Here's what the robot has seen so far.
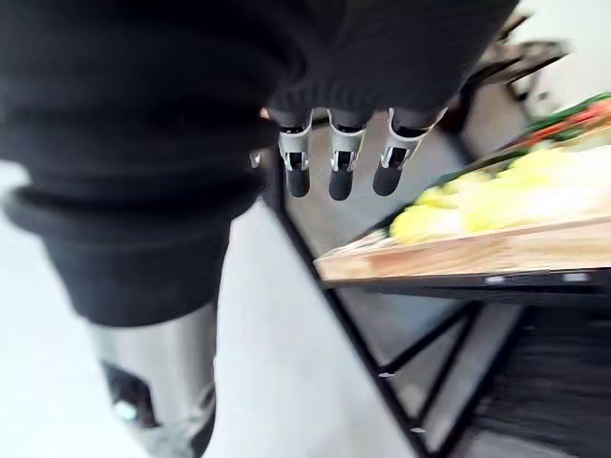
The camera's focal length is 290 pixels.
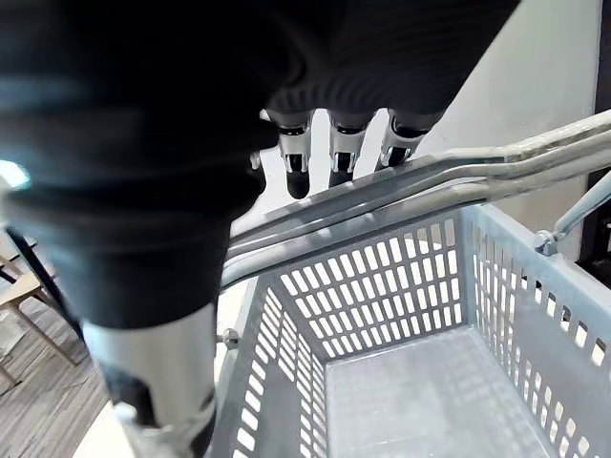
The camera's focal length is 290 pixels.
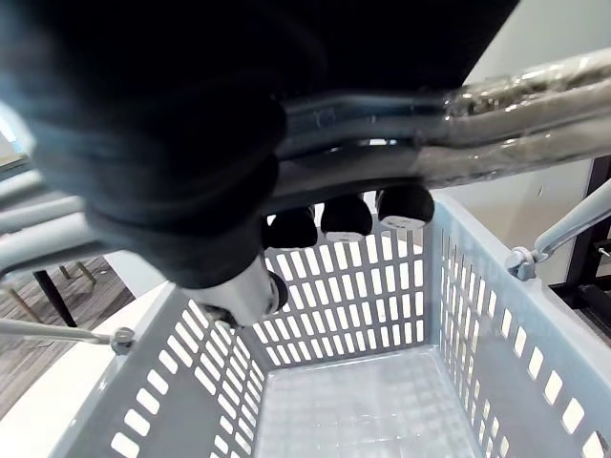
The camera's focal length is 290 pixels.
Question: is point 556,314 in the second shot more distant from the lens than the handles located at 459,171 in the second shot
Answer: Yes.

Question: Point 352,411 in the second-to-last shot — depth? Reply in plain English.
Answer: The camera's distance to point 352,411 in the second-to-last shot comes out to 33.8 centimetres.

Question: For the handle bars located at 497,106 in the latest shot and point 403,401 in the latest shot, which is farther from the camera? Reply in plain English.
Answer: Measured from the camera, the farther of the handle bars located at 497,106 in the latest shot and point 403,401 in the latest shot is point 403,401 in the latest shot.

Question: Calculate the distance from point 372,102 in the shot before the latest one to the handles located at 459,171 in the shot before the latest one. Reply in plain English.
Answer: distance from point 372,102 in the shot before the latest one to the handles located at 459,171 in the shot before the latest one is roughly 5.1 centimetres

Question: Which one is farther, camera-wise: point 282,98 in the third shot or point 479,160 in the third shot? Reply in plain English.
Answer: Out of point 282,98 in the third shot and point 479,160 in the third shot, the one further from the camera is point 479,160 in the third shot.

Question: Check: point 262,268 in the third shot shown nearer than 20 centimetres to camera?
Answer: Yes.

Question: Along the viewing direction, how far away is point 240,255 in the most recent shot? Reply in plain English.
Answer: By my estimate, point 240,255 in the most recent shot is 7.2 centimetres from the camera.

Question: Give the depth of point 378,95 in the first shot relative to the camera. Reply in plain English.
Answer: The camera is separated from point 378,95 in the first shot by 7.6 centimetres.

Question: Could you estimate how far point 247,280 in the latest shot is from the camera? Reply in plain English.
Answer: Measured from the camera, point 247,280 in the latest shot is 8.0 centimetres away.

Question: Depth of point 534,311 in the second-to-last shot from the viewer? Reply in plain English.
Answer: From where the picture was taken, point 534,311 in the second-to-last shot is about 22.2 centimetres away.

